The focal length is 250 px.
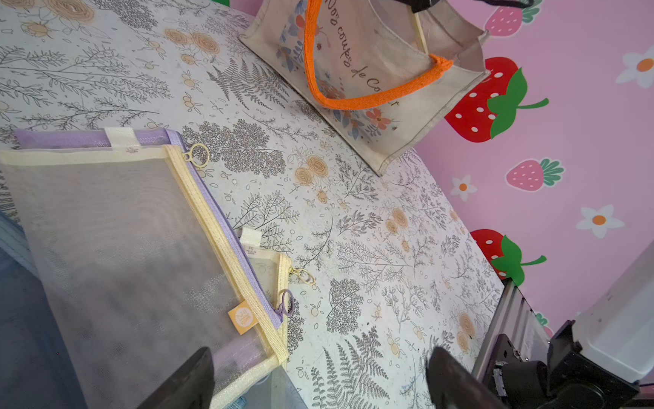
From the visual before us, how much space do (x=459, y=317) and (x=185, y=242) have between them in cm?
41.8

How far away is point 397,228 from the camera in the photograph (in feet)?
1.42

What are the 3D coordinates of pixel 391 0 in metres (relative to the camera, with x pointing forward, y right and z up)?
(0.355, 0.088, 0.260)

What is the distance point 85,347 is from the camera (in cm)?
16.1

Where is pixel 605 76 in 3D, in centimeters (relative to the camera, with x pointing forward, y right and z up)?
(45.4, 48.9, 20.9)

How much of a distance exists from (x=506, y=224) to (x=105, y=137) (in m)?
0.72

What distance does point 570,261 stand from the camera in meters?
0.53

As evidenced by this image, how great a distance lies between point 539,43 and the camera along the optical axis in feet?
1.64

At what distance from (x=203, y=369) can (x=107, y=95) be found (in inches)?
11.69

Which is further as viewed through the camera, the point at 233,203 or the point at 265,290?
the point at 233,203

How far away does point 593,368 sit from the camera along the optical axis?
29.5cm

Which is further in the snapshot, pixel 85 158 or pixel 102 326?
pixel 85 158

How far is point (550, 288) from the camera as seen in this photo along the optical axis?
557 mm

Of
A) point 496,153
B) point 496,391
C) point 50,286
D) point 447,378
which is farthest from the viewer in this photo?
point 496,153

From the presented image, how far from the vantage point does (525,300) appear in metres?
0.58

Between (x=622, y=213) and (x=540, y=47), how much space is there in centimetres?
32.9

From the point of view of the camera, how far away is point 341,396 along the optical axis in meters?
0.24
